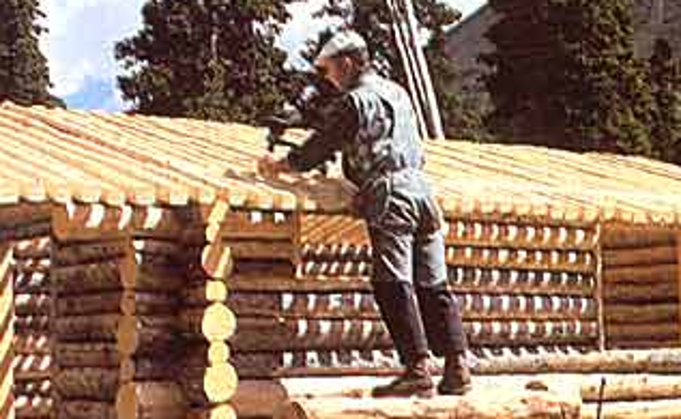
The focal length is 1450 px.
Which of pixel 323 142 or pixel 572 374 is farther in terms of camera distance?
pixel 572 374

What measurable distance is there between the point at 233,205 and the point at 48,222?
2110mm

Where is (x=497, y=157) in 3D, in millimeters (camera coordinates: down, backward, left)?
(-550, -15688, -1680)

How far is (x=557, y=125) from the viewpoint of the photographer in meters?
27.0

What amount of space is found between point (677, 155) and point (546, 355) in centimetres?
1791

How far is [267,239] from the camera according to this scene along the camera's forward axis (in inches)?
437

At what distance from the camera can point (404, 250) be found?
10219 mm

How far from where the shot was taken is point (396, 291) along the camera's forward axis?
1015 centimetres

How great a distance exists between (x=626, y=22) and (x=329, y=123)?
59.5 ft

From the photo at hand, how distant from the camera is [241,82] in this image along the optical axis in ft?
85.0

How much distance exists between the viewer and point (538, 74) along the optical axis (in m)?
27.3

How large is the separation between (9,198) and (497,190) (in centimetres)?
460

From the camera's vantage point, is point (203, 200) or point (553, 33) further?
point (553, 33)

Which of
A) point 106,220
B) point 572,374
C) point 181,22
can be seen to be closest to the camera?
point 106,220

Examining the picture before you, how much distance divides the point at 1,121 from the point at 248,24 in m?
13.4

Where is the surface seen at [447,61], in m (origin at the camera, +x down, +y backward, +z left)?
(-2.97, -29.45, -2.15)

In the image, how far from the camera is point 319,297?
11386mm

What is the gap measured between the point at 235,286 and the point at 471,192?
2.20 metres

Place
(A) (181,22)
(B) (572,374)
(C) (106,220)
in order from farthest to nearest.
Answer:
(A) (181,22) → (B) (572,374) → (C) (106,220)

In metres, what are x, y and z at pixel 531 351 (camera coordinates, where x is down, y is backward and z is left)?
(1.28, -13.12, -1.73)

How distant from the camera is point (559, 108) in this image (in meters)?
27.0

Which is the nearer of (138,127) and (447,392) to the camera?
(447,392)

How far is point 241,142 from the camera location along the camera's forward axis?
13606 millimetres
